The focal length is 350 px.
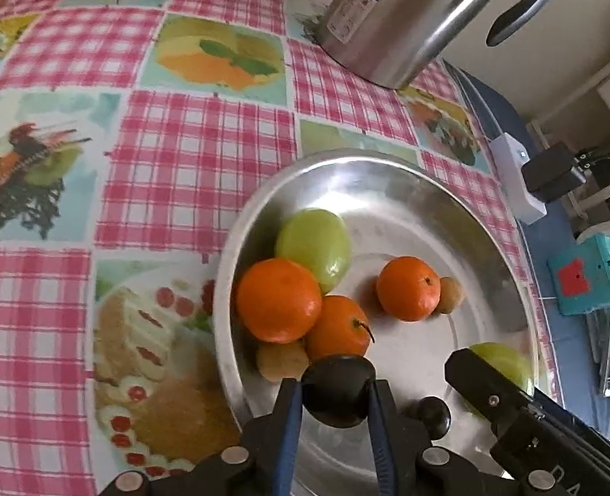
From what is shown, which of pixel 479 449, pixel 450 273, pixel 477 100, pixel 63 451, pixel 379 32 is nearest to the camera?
pixel 63 451

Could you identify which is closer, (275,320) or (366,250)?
(275,320)

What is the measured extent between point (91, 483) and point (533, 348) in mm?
290

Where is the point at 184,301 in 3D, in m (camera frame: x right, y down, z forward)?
(-0.060, 0.025, 0.166)

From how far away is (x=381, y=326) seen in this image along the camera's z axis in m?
0.21

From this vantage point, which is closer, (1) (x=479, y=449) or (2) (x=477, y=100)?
(1) (x=479, y=449)

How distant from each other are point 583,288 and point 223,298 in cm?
36.8

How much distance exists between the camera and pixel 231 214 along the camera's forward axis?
0.648ft

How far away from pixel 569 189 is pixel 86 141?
1.437 ft

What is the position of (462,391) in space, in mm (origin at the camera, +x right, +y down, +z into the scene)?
(70, 62, 135)

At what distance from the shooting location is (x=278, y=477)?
0.07 m

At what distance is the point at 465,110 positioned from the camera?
1.318 feet

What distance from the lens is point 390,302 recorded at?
0.20 m

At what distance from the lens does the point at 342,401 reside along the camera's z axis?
0.11 m

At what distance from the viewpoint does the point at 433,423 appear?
0.17 meters

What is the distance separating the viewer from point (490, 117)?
0.42m

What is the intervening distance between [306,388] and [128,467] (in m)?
0.09

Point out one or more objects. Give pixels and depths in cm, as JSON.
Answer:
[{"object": "dark plum", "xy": [339, 390], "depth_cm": 10.9}, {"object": "metal tray", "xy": [370, 180], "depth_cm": 22.8}, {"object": "green fruit", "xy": [502, 360], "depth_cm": 14.1}]
